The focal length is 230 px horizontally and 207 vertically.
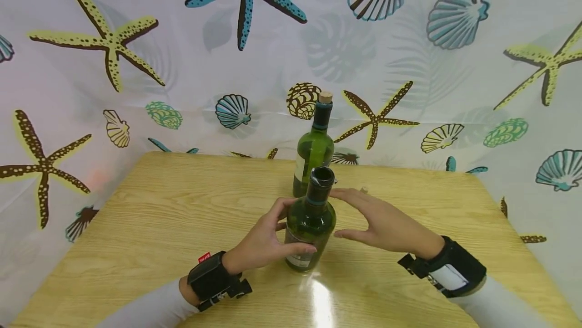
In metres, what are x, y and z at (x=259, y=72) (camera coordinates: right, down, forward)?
(-0.063, -0.208, 0.473)

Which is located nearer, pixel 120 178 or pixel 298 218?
pixel 298 218

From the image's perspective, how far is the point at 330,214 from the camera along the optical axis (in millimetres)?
339

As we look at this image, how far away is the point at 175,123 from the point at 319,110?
40.7 cm

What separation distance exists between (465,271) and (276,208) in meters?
0.258

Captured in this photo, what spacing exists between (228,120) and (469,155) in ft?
2.169

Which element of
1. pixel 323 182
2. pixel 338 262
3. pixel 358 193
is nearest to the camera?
pixel 323 182

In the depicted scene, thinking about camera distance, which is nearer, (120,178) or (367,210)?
(367,210)

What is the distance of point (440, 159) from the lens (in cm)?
65.1

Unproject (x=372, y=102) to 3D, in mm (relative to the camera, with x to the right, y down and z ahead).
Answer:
(182, -149, 504)

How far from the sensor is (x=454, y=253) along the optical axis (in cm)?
28.9

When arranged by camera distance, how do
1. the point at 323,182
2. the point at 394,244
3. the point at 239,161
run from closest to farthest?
the point at 323,182, the point at 394,244, the point at 239,161

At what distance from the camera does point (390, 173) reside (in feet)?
2.235

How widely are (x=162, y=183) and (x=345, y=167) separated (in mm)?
509

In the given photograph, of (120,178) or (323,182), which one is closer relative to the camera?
(323,182)

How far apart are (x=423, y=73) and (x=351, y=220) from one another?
0.377 meters

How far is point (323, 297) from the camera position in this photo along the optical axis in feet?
1.395

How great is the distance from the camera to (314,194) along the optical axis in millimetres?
285

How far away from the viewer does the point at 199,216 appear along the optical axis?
1.767ft

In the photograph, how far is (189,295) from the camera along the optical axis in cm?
32.0

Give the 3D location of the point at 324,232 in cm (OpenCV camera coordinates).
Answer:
(5.2, 11.4, 34.1)

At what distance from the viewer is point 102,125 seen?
505mm

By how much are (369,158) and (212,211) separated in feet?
1.504
